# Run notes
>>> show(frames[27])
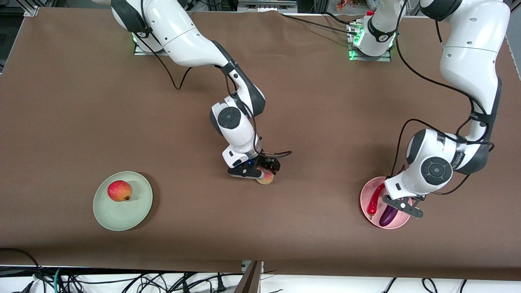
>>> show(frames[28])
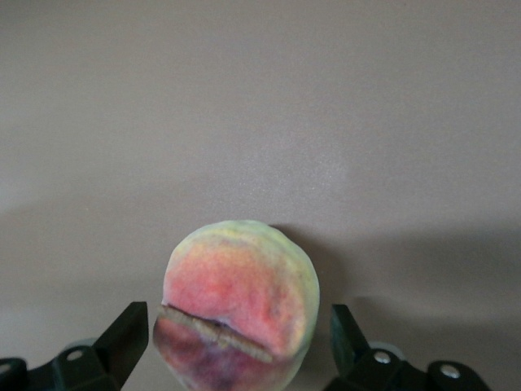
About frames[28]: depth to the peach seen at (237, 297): 13.7 centimetres.
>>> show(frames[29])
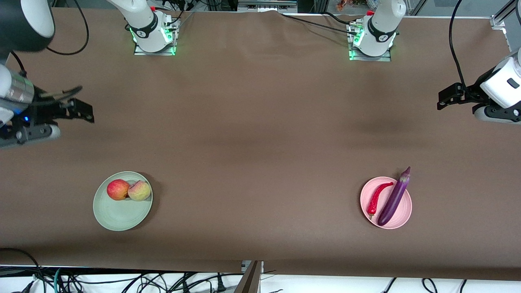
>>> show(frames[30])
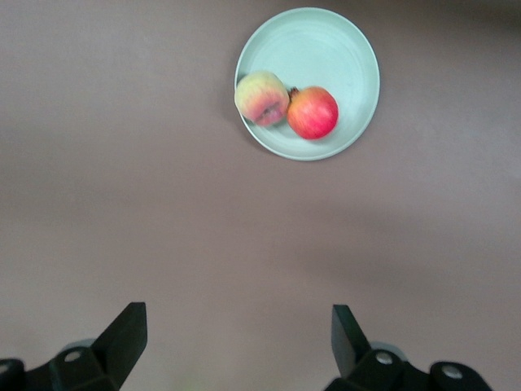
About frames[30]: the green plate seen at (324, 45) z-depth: 49.5 centimetres.
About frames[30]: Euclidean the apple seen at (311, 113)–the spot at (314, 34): 13.5 centimetres.
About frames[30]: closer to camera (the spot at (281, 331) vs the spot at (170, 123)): The spot at (170, 123).
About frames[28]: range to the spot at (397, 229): 16.9 centimetres.
